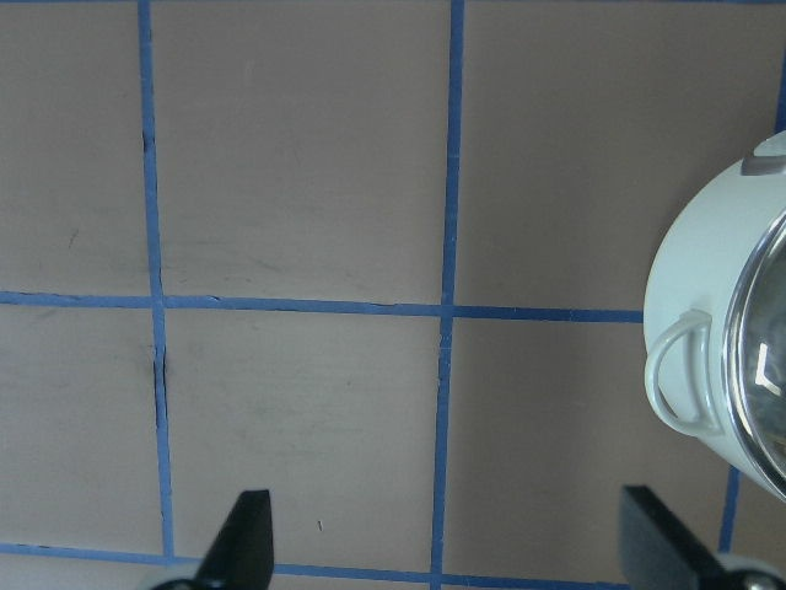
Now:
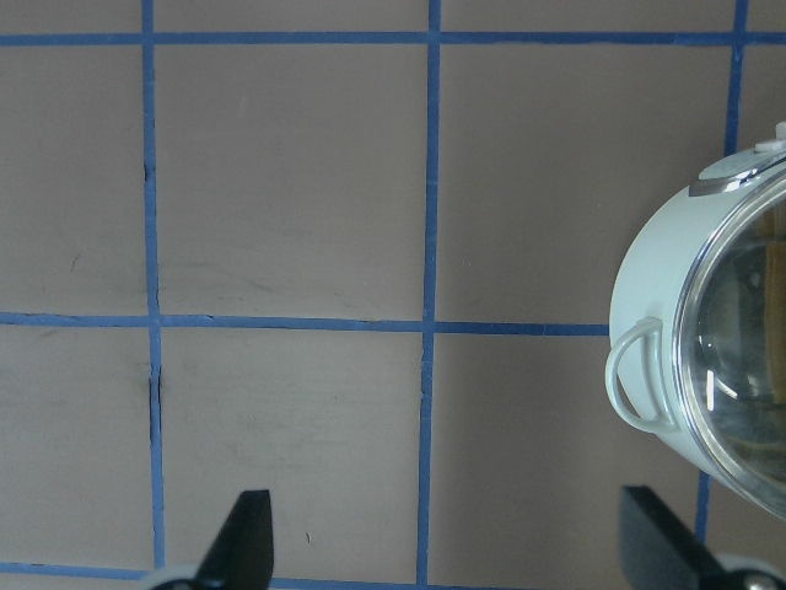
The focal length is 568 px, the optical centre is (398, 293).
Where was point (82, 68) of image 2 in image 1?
[74, 27]
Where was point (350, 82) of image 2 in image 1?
[365, 43]
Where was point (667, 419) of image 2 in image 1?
[710, 421]
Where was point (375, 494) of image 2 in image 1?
[389, 483]
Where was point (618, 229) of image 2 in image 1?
[656, 208]
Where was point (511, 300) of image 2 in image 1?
[537, 284]
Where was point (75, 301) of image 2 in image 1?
[74, 280]
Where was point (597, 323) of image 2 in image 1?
[629, 309]
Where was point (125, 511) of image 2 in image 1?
[132, 496]
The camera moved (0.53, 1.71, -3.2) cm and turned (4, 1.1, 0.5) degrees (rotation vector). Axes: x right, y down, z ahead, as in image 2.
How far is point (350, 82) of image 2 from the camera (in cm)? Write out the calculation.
Same point in image 1: (365, 43)
Lens distortion: small
Without the rotation = (365, 43) rotated by (-4, -1.1, -0.5) degrees = (353, 89)
Parallax in y = 89 - 82 = 7 px, too small to triangulate
Depth by eye ≈ 47.3 cm
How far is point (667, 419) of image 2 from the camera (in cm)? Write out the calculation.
Same point in image 1: (710, 421)
Lens distortion: small
Without the rotation = (710, 421) rotated by (-4, -1.1, -0.5) degrees = (703, 459)
Parallax in y = 459 - 419 = 40 px
Pixels from centre = 459 - 293 = 166 px
Depth = (focal length * move down - pixels from centre * move ahead) / parallax = (568 * 1.71 - 166 * (-3.2)) / 40 = (971.28 - (-531.2)) / 40 = 1502.48 / 40 = 37.6 cm
